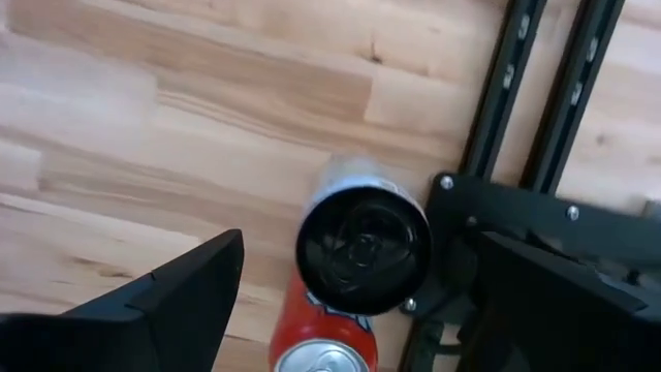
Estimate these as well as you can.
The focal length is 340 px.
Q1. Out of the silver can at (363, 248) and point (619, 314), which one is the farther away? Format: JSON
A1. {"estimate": "silver can at (363, 248)"}

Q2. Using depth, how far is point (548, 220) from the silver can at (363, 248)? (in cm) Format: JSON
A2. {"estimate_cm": 20.7}

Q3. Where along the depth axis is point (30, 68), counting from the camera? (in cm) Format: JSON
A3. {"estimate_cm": 26.5}

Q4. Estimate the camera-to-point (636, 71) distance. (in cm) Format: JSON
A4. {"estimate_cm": 26.5}

